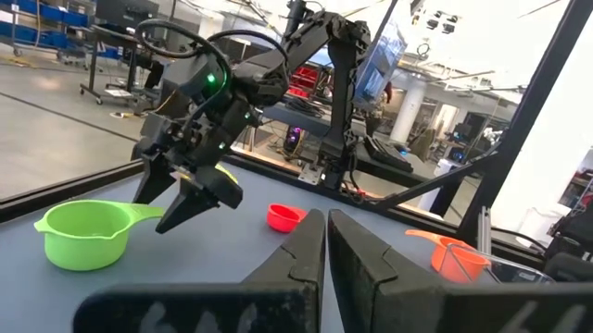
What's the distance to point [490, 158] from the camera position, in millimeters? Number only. 691
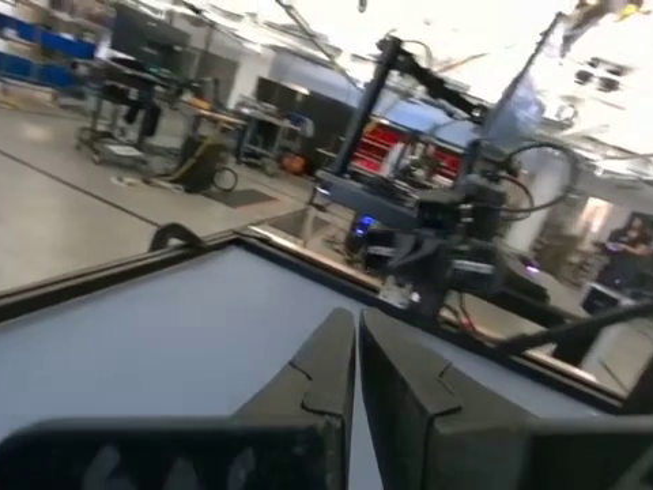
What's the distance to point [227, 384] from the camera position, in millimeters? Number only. 417
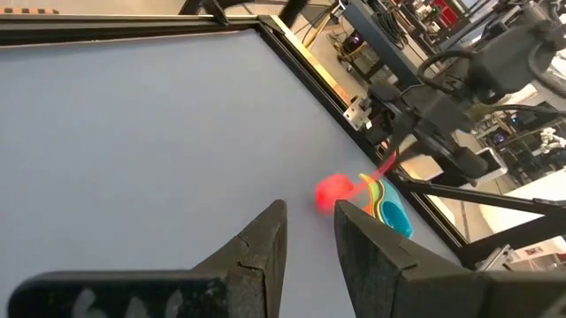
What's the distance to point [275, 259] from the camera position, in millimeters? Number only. 71
